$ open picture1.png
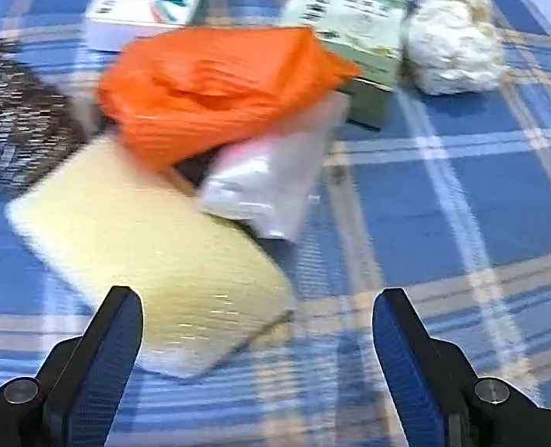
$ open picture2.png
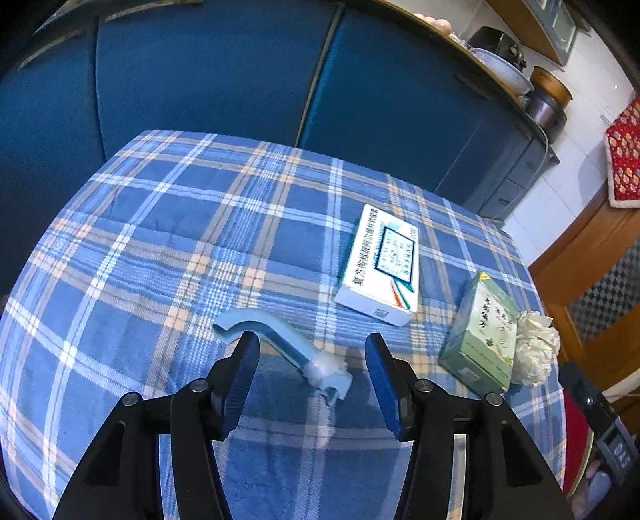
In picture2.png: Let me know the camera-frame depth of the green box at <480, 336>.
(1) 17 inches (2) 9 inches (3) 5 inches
(3)
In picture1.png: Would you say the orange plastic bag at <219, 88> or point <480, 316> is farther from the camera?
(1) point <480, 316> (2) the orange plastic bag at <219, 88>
(1)
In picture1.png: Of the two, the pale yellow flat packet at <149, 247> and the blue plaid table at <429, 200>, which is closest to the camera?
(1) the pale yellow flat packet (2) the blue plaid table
(1)
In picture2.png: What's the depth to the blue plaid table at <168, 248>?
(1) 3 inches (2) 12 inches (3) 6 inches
(3)
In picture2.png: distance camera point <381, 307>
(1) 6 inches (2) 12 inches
(1)
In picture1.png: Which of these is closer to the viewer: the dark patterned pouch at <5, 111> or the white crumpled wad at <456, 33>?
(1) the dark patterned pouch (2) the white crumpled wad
(1)
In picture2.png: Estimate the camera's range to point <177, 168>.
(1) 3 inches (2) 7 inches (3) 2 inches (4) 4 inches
(2)
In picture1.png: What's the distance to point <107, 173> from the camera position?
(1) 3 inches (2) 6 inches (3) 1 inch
(2)
